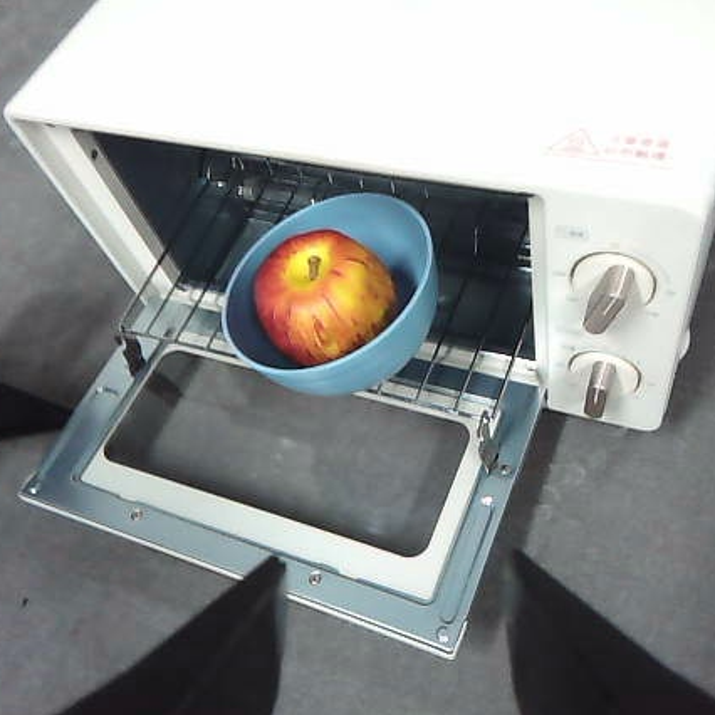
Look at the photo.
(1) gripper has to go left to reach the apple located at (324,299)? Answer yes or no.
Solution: yes
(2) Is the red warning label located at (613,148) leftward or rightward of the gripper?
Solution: right
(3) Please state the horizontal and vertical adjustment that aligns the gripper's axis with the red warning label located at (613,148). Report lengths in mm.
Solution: right 89; up 55
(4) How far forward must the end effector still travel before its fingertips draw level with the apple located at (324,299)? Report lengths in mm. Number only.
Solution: 274
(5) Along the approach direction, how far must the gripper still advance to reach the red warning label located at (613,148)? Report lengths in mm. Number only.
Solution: 218
